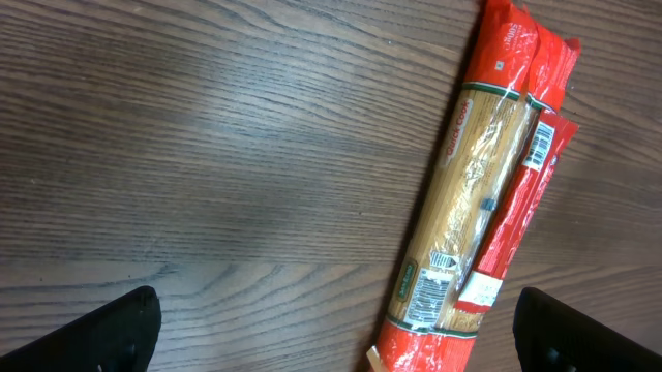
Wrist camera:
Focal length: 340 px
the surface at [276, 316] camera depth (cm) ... 23.7
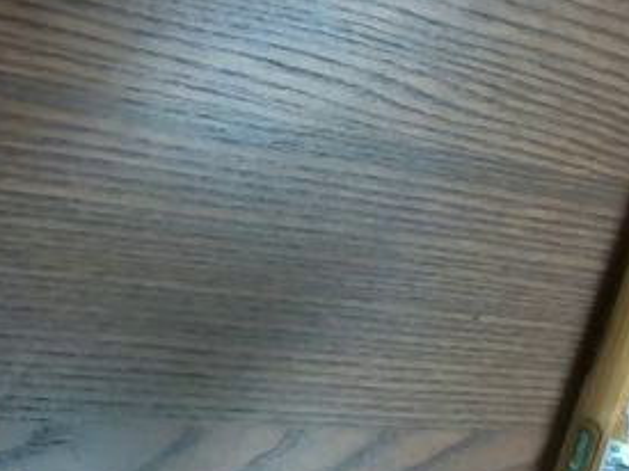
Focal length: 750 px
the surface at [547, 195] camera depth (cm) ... 23.4
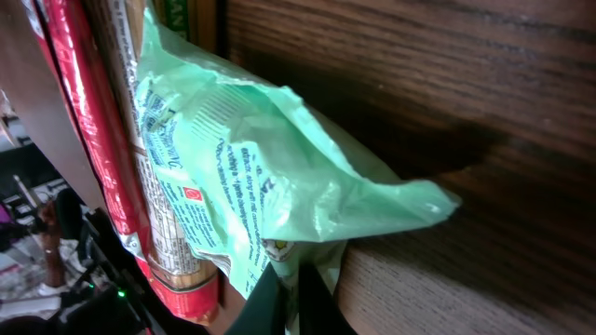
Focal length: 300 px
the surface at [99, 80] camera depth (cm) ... 8.2
